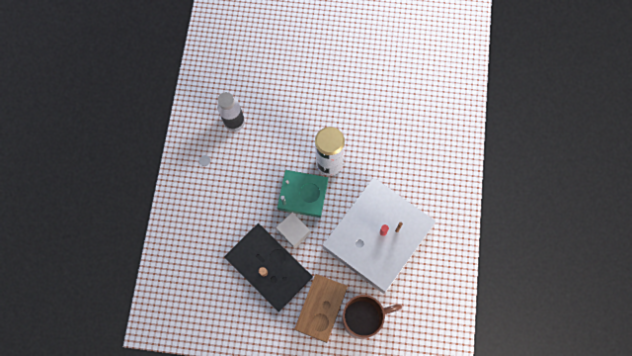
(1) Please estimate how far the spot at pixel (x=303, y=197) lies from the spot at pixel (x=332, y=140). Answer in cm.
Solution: 14.8 cm
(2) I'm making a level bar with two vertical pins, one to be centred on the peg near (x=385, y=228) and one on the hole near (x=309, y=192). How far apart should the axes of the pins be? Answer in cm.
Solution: 15.7 cm
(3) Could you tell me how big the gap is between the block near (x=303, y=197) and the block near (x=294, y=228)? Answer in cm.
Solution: 0.6 cm
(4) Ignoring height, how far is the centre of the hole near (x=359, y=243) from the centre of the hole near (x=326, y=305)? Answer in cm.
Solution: 12.9 cm
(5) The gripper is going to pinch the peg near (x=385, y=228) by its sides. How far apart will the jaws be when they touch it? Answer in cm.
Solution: 1.4 cm
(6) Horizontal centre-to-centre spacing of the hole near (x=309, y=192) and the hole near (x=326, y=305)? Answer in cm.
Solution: 21.6 cm
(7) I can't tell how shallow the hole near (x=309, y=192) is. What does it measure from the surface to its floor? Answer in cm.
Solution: 0.5 cm
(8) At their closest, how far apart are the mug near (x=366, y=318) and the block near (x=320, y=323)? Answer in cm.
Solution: 0.7 cm
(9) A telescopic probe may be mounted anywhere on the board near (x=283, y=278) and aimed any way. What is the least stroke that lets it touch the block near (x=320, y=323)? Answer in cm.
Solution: 0.6 cm
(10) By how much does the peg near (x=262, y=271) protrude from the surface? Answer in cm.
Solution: 2.3 cm
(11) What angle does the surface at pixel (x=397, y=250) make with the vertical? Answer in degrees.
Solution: 90 deg
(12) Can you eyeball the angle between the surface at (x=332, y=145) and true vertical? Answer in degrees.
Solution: 89 deg
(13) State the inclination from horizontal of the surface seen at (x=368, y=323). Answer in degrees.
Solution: 0 deg
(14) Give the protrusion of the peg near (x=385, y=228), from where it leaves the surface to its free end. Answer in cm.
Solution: 3.8 cm
